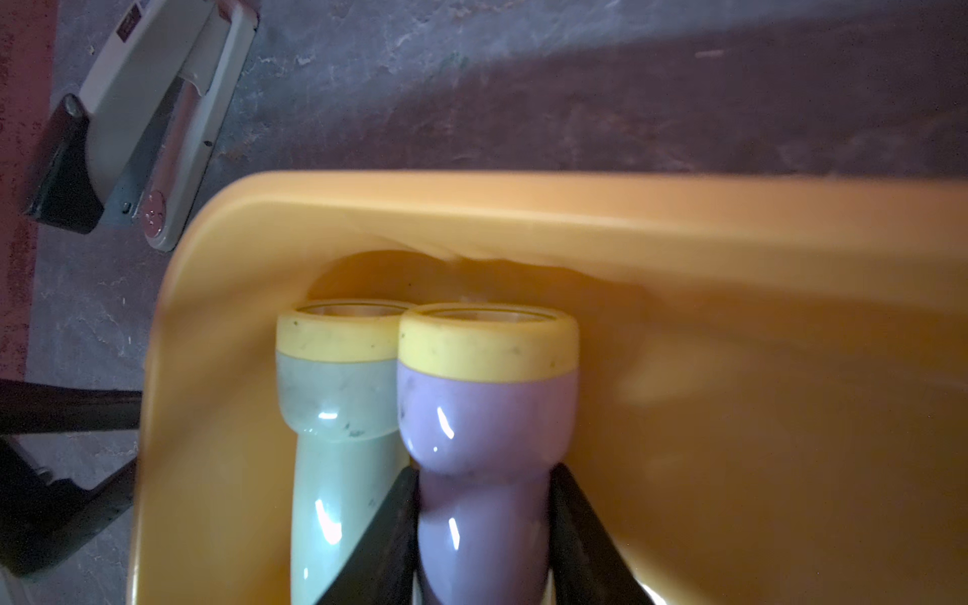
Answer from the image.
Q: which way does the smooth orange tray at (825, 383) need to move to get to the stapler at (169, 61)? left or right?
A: Left.
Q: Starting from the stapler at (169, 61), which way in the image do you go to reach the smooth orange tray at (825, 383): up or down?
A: Down.
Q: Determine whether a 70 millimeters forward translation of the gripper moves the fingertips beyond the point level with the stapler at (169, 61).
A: Nope.
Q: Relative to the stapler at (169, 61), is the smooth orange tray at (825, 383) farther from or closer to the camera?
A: Closer.
